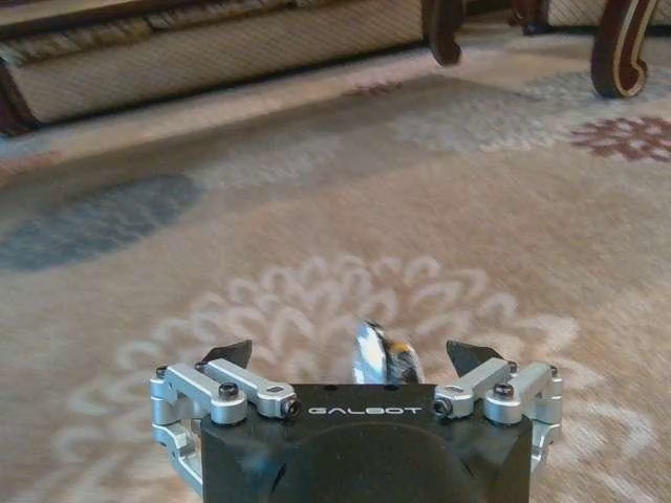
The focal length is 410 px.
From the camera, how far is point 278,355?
37.6cm

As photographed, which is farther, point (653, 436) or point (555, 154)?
point (555, 154)

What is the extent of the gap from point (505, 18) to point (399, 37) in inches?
27.19

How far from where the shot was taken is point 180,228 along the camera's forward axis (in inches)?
25.41

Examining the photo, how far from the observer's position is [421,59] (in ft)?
5.240

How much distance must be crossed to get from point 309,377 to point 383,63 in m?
1.623

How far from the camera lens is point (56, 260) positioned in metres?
0.626

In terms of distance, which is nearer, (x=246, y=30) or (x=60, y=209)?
(x=60, y=209)

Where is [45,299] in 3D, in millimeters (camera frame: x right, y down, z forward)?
(-372, 59, 533)

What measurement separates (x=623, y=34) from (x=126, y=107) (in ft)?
5.483

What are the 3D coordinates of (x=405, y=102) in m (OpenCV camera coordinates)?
(0.198, -0.400, 1.078)

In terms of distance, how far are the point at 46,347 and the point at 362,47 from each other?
5.618 ft

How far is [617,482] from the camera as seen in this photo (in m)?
0.239

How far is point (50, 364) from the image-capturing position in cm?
42.1

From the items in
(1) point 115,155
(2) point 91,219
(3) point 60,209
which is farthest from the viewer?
(1) point 115,155

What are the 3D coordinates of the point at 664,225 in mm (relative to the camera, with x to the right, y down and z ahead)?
(363, -30, 442)

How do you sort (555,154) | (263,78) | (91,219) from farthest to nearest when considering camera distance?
(263,78)
(91,219)
(555,154)

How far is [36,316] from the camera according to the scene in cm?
49.9

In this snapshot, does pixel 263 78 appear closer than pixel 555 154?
No

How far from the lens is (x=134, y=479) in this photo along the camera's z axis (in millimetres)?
295

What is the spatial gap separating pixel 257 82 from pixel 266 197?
1273mm

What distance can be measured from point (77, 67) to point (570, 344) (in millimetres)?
1831

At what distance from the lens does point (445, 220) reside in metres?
0.531
